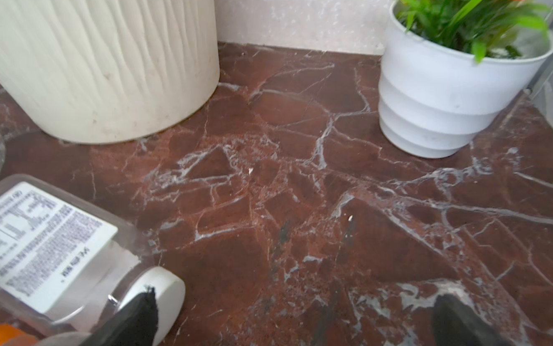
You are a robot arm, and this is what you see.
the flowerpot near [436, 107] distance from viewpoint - 22.5 centimeters
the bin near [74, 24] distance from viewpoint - 20.9 centimeters
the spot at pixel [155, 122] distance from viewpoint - 29.8 centimeters
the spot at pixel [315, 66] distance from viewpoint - 39.2 centimeters
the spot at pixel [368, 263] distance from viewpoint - 21.9 centimeters
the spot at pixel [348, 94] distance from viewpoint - 35.1 centimeters
